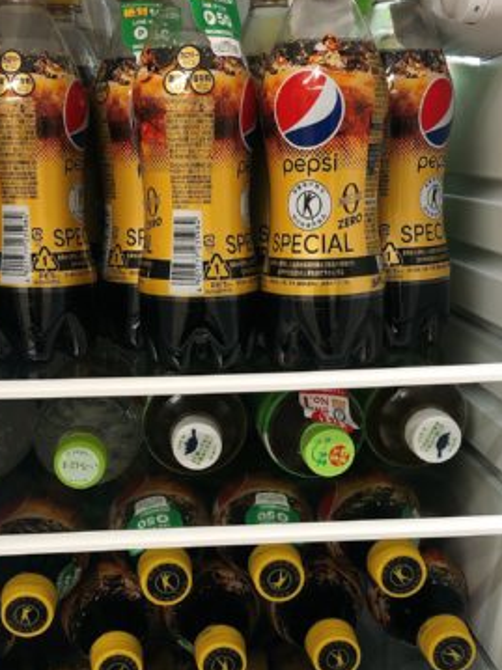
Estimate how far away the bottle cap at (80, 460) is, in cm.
53.5
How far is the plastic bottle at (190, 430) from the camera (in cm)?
66.8
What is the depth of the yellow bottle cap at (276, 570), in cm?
55.4
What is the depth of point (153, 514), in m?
0.619
